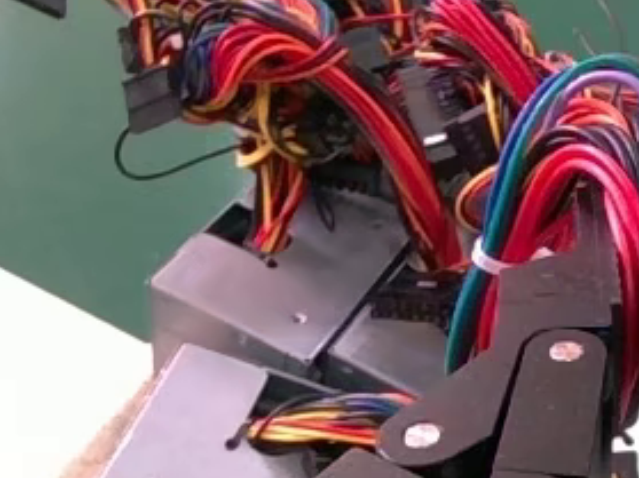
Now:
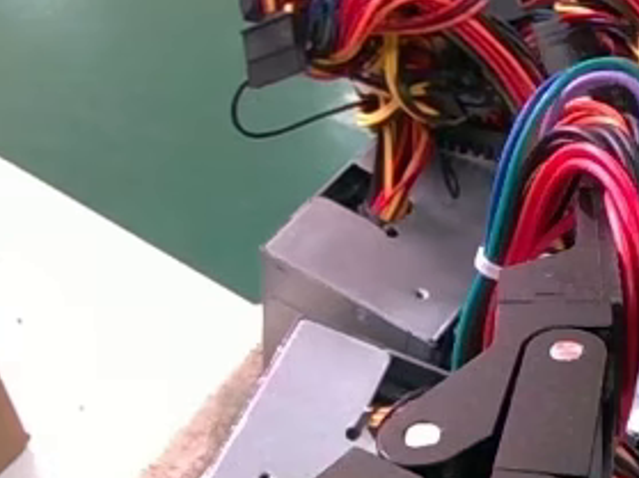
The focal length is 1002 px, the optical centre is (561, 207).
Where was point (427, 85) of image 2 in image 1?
[295, 127]
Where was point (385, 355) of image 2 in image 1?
[263, 373]
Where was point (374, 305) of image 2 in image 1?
[254, 329]
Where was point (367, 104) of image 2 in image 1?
[245, 146]
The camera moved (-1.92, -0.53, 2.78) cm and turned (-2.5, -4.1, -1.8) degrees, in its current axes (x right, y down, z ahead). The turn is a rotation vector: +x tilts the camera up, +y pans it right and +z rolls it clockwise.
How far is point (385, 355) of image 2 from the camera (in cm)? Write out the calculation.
In image 1: (263, 373)
Lens distortion: small
Without the rotation = (263, 373) rotated by (2.5, 4.1, 1.8) degrees = (337, 318)
Shift in x = 337 - 385 = -48 px
Pixels from centre = 337 - 561 = -224 px
Depth = (focal length * move right - pixels from centre * move ahead) / shift = (1002 * (-1.92) - (-224) * 2.78) / (-48) = (-1923.84 - (-622.72)) / (-48) = -1301.12 / (-48) = 27.1 cm
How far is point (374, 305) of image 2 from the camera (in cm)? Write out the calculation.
In image 1: (254, 329)
Lens distortion: small
Without the rotation = (254, 329) rotated by (2.5, 4.1, 1.8) degrees = (329, 275)
Shift in x = 329 - 374 = -45 px
Pixels from centre = 329 - 561 = -232 px
Depth = (focal length * move right - pixels from centre * move ahead) / shift = (1002 * (-1.92) - (-232) * 2.78) / (-45) = (-1923.84 - (-644.96)) / (-45) = -1278.88 / (-45) = 28.4 cm
